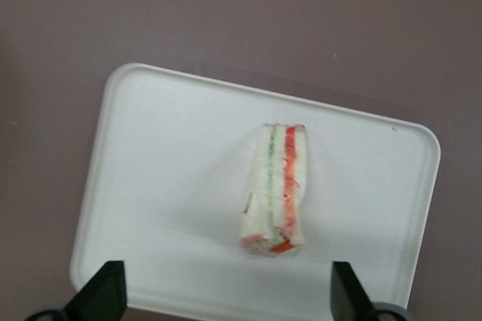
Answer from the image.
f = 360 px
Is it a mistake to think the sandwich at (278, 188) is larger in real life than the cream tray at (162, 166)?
Yes.
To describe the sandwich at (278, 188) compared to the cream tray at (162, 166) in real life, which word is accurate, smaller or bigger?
Smaller.
